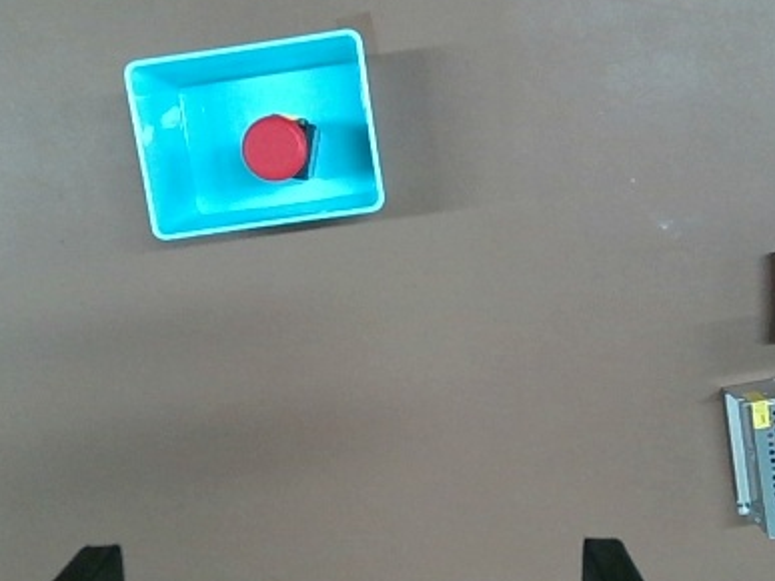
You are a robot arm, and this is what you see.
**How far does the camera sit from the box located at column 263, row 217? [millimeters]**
506mm

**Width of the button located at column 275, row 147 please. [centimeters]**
4.1cm

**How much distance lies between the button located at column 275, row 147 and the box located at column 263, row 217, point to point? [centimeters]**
6.5cm

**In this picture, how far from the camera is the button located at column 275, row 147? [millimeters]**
457mm

